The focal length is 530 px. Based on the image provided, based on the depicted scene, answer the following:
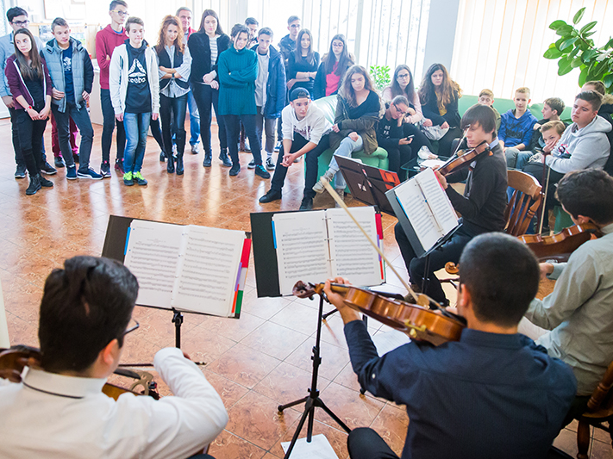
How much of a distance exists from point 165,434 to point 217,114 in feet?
15.6

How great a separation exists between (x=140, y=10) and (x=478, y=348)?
9.18 metres

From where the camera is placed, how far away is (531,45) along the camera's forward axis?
21.8 feet

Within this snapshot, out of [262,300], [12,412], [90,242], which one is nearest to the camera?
[12,412]

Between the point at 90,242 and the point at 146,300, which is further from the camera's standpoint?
the point at 90,242

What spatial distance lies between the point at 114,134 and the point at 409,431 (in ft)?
22.9

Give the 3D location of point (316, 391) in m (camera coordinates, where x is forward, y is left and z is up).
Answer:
(2.24, -0.04, -0.68)

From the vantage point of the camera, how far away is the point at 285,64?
6290 millimetres

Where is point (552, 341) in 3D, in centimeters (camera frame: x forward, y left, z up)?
(206, -94, -43)

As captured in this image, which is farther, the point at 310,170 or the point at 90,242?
the point at 310,170

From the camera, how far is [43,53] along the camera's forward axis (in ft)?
15.6

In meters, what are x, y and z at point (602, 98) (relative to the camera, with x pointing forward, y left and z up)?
(4.16, -2.31, 1.02)

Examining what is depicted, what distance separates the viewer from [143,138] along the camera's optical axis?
16.9 ft

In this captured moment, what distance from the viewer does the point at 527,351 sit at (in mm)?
1288

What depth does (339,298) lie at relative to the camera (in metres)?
1.72

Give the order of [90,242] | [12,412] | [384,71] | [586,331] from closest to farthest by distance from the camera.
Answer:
[12,412] → [586,331] → [90,242] → [384,71]

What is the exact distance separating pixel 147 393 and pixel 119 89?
3889 mm

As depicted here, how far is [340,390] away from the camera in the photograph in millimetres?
2542

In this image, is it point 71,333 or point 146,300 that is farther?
point 146,300

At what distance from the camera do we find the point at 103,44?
5.49 m

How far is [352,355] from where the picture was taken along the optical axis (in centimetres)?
154

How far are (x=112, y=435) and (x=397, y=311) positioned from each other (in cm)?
78

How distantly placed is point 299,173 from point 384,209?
2.60 meters
